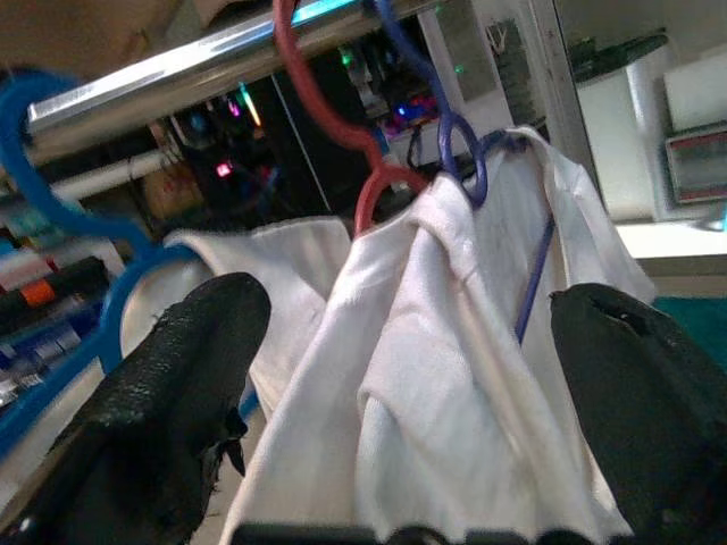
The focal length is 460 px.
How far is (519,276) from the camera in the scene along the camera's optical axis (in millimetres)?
257

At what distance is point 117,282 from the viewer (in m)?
0.184

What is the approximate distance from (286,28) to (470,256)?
105 mm

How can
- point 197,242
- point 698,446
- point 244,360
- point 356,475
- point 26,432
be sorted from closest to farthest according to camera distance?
1. point 698,446
2. point 244,360
3. point 356,475
4. point 26,432
5. point 197,242

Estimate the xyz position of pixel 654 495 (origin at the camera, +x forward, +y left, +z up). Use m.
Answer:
(0.070, -0.044, -0.034)

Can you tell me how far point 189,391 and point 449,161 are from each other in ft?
0.479

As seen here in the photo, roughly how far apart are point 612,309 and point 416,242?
0.084 meters

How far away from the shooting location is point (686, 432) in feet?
0.211

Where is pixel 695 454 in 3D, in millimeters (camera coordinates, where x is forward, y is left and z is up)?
(64, -46, -25)

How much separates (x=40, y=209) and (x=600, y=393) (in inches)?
7.31

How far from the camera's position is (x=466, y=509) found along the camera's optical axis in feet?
0.427

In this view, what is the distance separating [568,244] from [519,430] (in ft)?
0.596

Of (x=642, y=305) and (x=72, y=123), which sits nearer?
(x=642, y=305)

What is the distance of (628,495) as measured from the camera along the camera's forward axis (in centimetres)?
7.6

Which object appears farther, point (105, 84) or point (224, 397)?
point (105, 84)

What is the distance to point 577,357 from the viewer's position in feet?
0.312

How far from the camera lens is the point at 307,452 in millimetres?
123

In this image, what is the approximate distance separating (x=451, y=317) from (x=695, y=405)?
91 millimetres

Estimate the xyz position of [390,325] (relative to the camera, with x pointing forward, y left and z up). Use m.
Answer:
(0.147, -0.008, -0.017)

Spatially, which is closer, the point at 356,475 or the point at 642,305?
the point at 642,305

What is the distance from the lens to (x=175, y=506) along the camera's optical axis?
0.225ft

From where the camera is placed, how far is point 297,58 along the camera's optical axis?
0.163m

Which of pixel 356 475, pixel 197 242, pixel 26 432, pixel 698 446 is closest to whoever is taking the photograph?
pixel 698 446
